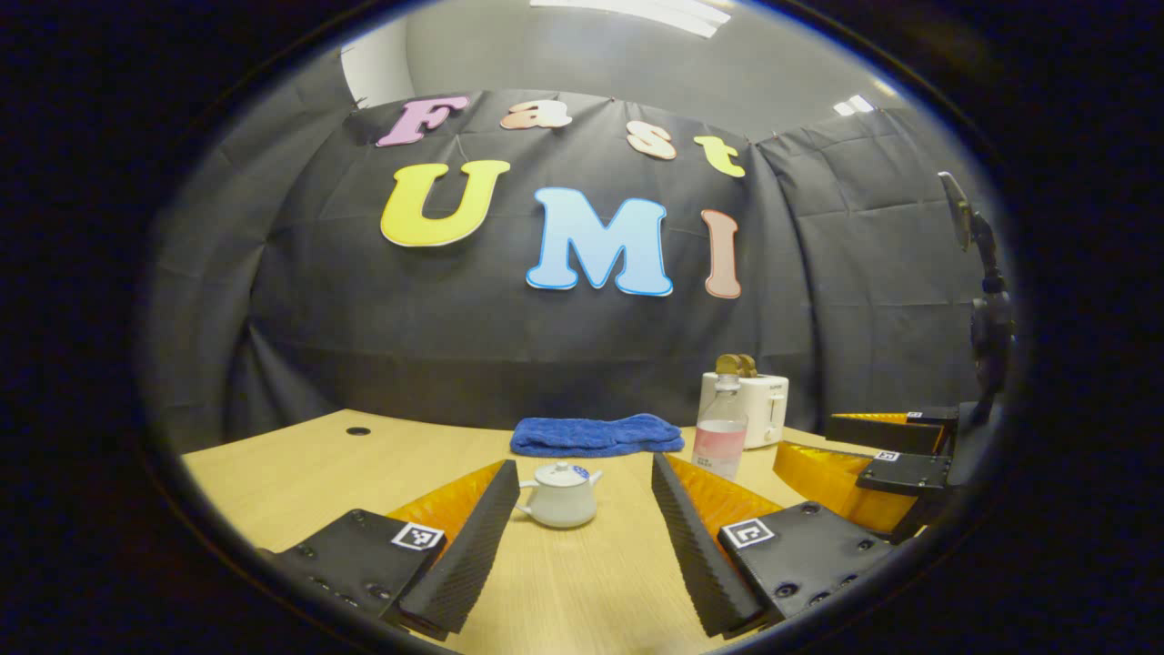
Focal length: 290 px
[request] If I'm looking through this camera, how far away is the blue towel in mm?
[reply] The depth is 525 millimetres.
